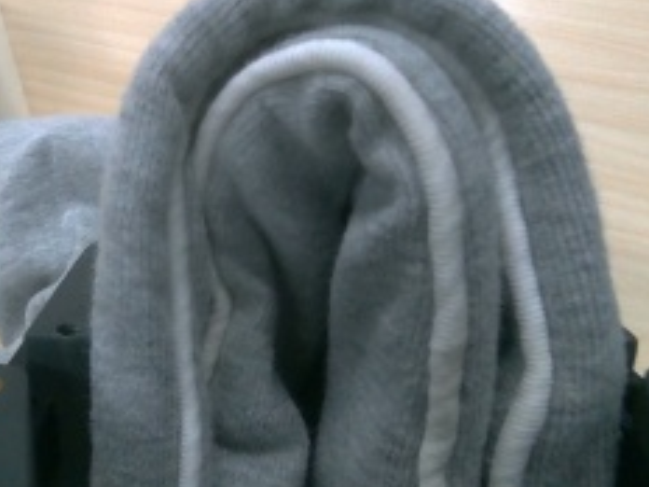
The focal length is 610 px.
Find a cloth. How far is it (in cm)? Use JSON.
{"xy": [359, 365], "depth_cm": 6.9}
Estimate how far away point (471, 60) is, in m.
0.063
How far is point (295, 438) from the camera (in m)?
0.073
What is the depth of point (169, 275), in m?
0.065
